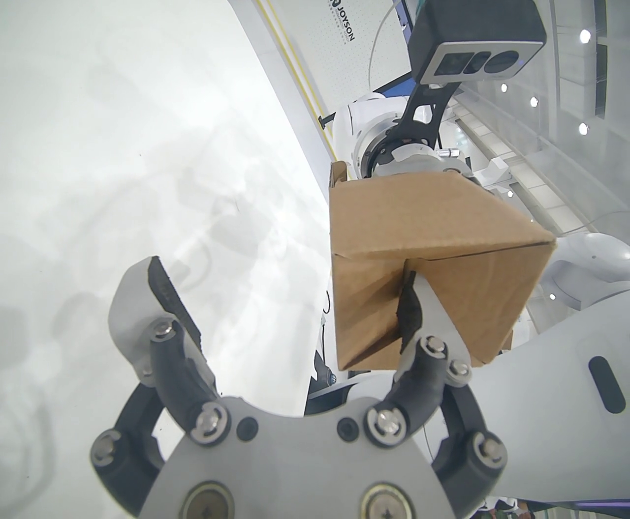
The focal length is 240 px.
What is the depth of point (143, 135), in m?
0.23
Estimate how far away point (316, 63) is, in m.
2.36
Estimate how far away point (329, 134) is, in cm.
285.4
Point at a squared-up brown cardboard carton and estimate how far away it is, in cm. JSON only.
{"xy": [482, 254], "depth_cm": 8.7}
